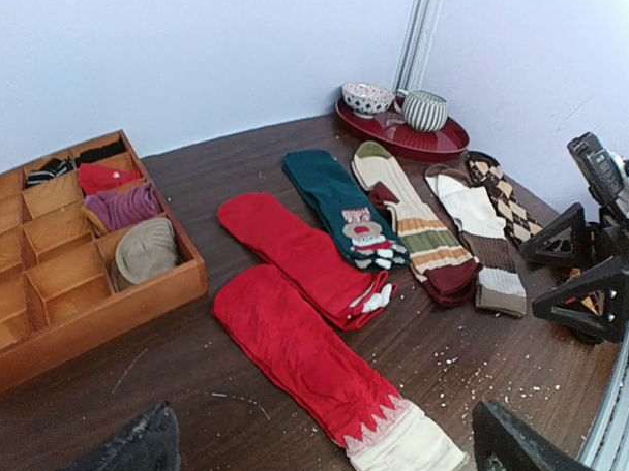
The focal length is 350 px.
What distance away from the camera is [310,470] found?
23.2 cm

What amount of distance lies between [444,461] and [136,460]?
0.845 feet

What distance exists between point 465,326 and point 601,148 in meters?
0.241

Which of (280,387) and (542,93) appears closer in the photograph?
(280,387)

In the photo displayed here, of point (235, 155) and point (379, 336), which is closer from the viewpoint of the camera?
point (379, 336)

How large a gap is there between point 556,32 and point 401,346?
0.680m

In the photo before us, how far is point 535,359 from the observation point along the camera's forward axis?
0.327 meters

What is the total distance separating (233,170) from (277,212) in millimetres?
131

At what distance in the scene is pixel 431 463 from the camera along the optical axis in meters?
0.230

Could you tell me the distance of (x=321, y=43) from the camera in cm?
63.8

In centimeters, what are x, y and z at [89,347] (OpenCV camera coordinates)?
(-21.6, 10.5, 27.3)

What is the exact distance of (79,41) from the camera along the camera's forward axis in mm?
365

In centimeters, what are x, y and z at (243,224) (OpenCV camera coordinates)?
(-8.6, -1.3, 41.6)

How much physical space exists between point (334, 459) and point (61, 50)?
1.937ft

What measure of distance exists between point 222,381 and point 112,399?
104 mm

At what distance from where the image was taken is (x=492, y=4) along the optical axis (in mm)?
584

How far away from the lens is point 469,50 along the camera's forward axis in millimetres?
684

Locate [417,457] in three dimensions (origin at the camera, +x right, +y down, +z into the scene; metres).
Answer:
(0.083, 0.179, 0.234)

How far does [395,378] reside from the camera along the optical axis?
0.302 meters

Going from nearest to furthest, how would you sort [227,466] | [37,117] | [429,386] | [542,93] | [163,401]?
[227,466]
[163,401]
[429,386]
[37,117]
[542,93]

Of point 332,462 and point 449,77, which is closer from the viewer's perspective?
point 332,462

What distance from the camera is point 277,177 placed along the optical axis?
20.51 inches

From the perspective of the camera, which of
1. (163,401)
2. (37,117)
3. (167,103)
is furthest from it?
(167,103)
